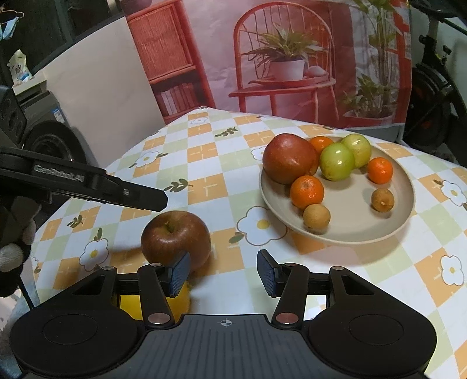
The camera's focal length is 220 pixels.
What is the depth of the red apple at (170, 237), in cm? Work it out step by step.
Actual size: about 5.8 cm
Opposite edges: (142, 232), (210, 246)
Apparent size = sqrt((210 - 142)^2 + (246 - 232)^2) = 69 px
Distance = focal length * actual size / apparent size = 220 * 5.8 / 69 = 18.5 cm
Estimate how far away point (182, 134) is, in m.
0.473
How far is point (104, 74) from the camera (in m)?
0.857
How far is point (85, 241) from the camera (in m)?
0.284
